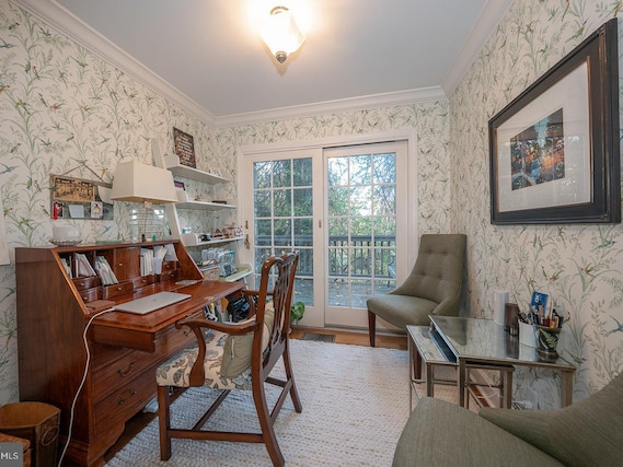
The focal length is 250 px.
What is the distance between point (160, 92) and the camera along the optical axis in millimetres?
2189

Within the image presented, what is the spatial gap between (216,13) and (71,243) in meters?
1.58

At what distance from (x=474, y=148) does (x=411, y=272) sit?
120 centimetres

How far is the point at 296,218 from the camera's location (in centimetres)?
294

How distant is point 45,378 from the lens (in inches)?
46.7

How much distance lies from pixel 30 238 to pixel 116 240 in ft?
1.58

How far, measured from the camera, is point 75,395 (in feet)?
3.68

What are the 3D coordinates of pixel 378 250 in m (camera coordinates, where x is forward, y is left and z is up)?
(2.79, -0.71, -0.19)

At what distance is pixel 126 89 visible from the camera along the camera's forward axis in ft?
6.18

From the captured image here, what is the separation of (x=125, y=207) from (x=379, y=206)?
235 centimetres

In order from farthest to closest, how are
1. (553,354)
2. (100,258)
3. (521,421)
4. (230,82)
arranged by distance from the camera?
(230,82) → (100,258) → (553,354) → (521,421)

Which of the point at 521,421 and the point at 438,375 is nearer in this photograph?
the point at 521,421

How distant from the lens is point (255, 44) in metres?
1.77

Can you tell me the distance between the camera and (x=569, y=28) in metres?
1.09

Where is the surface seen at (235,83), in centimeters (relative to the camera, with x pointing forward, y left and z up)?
(225, 70, 136)

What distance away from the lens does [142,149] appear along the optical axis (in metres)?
2.02

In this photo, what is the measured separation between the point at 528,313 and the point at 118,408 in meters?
2.10

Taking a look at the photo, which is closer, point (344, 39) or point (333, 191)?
point (344, 39)

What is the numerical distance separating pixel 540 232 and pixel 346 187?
1778 millimetres

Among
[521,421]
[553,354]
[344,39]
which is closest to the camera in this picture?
[521,421]

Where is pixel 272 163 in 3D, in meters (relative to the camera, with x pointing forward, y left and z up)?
(2.97, 0.48, 0.84)

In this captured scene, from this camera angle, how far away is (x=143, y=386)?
1.41 metres

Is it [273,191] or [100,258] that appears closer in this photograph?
[100,258]
